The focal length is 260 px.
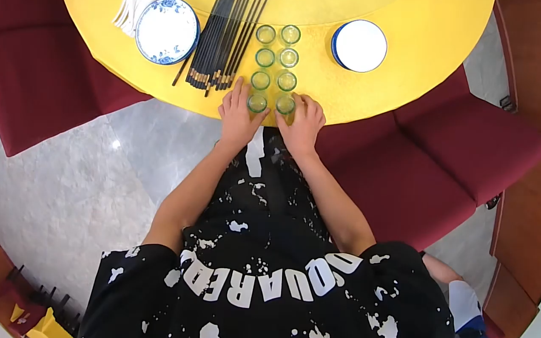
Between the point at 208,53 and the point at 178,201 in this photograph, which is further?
the point at 208,53

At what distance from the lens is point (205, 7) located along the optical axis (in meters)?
0.53

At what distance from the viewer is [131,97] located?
2.633 feet

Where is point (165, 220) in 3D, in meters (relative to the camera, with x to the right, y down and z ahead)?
(-0.170, 0.088, 0.401)

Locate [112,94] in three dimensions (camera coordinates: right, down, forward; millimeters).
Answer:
(-572, -254, 800)

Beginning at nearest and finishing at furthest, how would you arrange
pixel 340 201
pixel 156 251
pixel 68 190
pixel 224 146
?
1. pixel 156 251
2. pixel 340 201
3. pixel 224 146
4. pixel 68 190

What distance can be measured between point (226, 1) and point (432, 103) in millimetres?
790

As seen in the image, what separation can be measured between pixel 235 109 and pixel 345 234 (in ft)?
1.17

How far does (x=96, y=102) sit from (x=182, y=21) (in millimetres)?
559

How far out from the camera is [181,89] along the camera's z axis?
0.61 m

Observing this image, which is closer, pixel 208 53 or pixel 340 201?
pixel 340 201

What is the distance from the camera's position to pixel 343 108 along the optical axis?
0.63 m

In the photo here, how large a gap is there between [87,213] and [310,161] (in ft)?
6.52

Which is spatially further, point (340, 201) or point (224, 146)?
point (224, 146)

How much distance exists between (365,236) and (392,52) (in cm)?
46.1

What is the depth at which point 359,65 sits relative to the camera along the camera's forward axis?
50.0cm

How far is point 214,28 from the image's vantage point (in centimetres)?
55.0

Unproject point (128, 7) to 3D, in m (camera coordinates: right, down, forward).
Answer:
(-0.366, -0.402, 0.504)

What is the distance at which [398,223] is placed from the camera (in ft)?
2.45

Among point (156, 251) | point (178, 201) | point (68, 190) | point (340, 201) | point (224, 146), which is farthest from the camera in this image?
point (68, 190)

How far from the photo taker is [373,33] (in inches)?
18.12

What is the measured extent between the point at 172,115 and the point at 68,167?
1034 mm

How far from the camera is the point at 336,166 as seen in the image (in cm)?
106.3
